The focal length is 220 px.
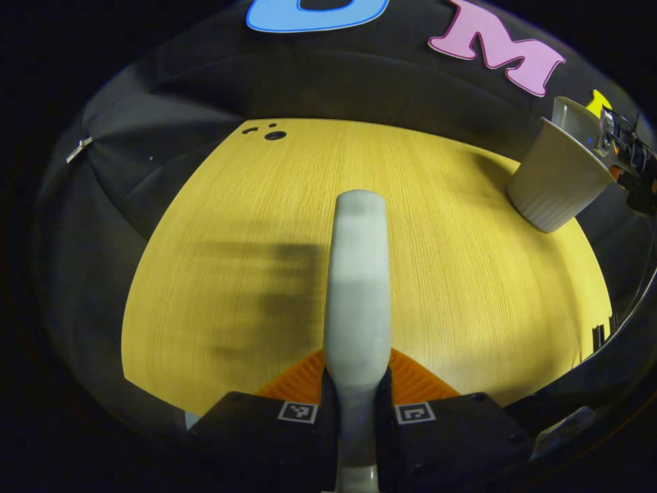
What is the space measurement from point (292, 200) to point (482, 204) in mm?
366

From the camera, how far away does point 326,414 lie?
0.217 feet

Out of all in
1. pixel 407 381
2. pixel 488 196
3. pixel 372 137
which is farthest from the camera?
pixel 372 137

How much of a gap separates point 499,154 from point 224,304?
2.785 feet

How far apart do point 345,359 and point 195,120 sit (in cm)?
76.3

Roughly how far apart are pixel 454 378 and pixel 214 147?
86.4 cm

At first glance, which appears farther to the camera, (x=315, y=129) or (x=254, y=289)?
(x=315, y=129)

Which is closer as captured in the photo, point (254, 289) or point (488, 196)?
point (254, 289)

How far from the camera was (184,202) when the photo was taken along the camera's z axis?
34.4 centimetres

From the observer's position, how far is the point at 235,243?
0.964 feet

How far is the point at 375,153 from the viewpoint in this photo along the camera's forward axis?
435 mm

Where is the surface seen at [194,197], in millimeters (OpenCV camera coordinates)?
(-258, -105, 350)

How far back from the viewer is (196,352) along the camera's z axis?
0.663ft

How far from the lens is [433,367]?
0.646 ft

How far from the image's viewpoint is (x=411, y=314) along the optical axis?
9.38 inches

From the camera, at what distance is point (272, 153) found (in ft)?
1.416

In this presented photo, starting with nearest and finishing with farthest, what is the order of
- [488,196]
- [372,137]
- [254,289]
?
[254,289], [488,196], [372,137]

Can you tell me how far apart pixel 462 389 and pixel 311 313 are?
0.220 m

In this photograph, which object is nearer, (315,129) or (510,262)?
(510,262)

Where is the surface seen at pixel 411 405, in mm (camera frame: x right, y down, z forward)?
(32, 76, 64)

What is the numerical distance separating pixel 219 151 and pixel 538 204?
29.06 inches

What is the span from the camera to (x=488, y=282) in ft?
0.844

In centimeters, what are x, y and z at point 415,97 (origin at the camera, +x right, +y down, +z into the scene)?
(20.4, -43.6, 40.2)
